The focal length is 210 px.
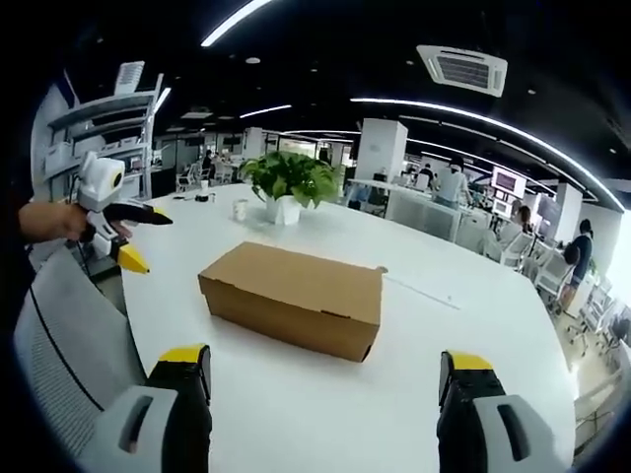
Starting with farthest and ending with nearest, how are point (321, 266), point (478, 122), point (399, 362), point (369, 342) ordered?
point (478, 122)
point (321, 266)
point (399, 362)
point (369, 342)

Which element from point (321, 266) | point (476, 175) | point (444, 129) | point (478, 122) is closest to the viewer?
point (321, 266)

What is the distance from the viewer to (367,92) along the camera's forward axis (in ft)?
10.99

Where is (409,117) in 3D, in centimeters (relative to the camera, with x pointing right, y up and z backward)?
(227.2, 361.0, -436.5)

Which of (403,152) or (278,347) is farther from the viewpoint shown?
(403,152)

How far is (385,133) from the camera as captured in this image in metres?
4.90

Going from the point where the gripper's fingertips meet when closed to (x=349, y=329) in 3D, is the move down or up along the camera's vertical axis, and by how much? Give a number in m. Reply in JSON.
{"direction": "down", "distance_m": 0.049}

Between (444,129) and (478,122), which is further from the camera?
(444,129)

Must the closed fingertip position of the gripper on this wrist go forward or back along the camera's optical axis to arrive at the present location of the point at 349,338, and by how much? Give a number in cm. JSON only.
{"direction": "forward", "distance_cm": 14.8}

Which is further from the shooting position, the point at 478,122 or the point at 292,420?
the point at 478,122

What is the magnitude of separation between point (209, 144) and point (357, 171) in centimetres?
493.0

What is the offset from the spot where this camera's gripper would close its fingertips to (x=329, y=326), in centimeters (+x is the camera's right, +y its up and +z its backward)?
(-0.4, -4.7, -14.7)

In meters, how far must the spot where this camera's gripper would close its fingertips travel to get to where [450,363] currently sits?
0.07

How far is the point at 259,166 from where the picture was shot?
722 mm

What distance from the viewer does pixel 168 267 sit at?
17.48 inches

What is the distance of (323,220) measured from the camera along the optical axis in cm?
97.0

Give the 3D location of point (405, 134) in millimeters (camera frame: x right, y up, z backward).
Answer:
(2425, 3538, -5156)

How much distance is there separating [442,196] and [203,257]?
2.82 metres

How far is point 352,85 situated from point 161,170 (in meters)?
3.72

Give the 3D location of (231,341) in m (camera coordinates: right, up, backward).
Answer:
(-0.153, -0.145, -0.295)

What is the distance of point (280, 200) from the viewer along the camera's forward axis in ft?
2.53

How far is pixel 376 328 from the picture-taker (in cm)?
25.6

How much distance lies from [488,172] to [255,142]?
7328mm

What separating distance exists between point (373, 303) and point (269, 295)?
5.93 inches

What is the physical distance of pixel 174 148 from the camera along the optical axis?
4666mm

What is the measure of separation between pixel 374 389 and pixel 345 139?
643.8cm

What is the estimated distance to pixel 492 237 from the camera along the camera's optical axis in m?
2.07
